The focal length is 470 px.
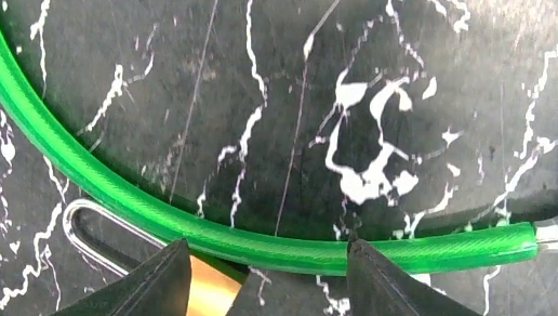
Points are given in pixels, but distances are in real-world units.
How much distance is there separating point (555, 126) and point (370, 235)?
65 millimetres

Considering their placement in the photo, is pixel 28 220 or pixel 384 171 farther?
pixel 28 220

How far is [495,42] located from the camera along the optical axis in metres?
0.138

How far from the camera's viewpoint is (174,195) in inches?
6.70

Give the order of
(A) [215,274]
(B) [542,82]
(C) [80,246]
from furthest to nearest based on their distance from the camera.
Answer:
(C) [80,246] → (A) [215,274] → (B) [542,82]

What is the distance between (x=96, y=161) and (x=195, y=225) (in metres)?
0.043

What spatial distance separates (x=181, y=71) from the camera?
158 mm

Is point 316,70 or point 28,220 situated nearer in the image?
point 316,70

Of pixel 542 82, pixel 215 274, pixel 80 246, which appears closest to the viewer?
pixel 542 82

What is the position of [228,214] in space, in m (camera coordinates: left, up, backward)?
(0.018, -0.021, -0.168)

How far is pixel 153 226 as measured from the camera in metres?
0.167

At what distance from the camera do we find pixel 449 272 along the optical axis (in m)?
0.158

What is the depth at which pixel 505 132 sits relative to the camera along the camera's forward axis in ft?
0.470

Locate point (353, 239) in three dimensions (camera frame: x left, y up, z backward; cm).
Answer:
(-2.5, -2.8, -15.8)

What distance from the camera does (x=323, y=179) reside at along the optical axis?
158mm

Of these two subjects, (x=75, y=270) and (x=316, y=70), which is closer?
(x=316, y=70)

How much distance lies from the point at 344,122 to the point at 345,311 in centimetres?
7.0

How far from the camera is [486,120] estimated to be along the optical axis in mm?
144

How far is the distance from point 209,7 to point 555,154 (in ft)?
0.379

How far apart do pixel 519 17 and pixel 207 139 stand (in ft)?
0.334

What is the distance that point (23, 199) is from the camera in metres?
0.183

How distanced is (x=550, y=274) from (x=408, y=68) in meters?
0.082

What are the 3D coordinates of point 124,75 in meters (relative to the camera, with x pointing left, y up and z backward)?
(0.053, 0.028, -0.162)
